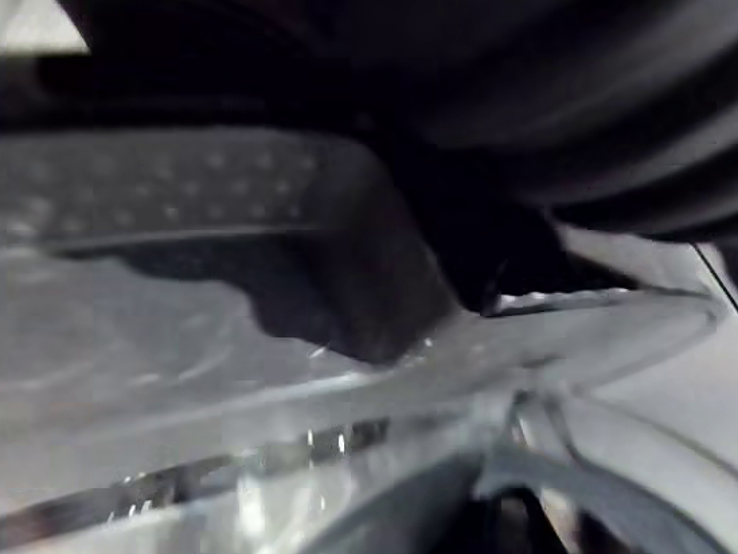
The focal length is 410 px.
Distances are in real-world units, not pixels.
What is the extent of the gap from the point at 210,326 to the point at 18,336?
0.046 m

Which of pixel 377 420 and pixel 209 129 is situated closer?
pixel 209 129

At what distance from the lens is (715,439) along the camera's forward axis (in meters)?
0.242

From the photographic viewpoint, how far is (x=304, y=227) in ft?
0.389

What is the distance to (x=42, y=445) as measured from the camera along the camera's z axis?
0.334ft

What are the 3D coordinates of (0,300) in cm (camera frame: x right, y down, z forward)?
(-9.5, 0.6, 10.3)

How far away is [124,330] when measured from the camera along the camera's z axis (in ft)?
0.368

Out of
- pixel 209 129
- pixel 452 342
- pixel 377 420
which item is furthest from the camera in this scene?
pixel 377 420

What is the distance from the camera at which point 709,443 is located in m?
0.243

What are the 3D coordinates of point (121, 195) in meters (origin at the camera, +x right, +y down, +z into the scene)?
(-0.060, -0.019, 0.099)

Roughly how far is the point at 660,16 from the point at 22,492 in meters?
0.164

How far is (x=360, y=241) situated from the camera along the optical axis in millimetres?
112

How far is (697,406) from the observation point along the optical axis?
0.829ft

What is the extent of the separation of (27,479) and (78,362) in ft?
0.118

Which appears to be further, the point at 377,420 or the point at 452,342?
the point at 377,420

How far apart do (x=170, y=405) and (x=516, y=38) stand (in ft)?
0.373

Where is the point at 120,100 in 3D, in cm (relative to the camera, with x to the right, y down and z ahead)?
(-4.9, -3.5, 8.3)

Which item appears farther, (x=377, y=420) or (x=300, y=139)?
(x=377, y=420)

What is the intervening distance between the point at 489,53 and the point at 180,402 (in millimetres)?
109

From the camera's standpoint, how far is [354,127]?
8.9 centimetres

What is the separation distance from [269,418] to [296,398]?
14 millimetres

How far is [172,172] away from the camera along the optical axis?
0.097 meters

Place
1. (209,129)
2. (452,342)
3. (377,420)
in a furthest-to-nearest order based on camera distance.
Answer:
(377,420)
(452,342)
(209,129)
